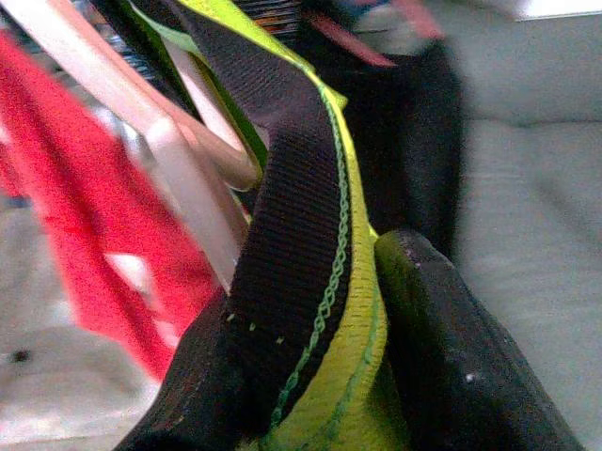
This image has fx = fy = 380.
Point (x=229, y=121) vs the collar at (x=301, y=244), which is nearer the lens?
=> The collar at (x=301, y=244) is in front.
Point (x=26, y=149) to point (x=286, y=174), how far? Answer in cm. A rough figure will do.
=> Roughly 42 centimeters.
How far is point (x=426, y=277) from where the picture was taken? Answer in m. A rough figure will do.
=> The camera is 0.07 meters from point (x=426, y=277).
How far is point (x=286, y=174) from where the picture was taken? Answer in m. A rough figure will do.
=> Roughly 0.06 meters.
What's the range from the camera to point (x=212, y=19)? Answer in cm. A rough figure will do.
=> Roughly 9 centimeters from the viewpoint.
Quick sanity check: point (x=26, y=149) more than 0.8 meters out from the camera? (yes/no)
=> No
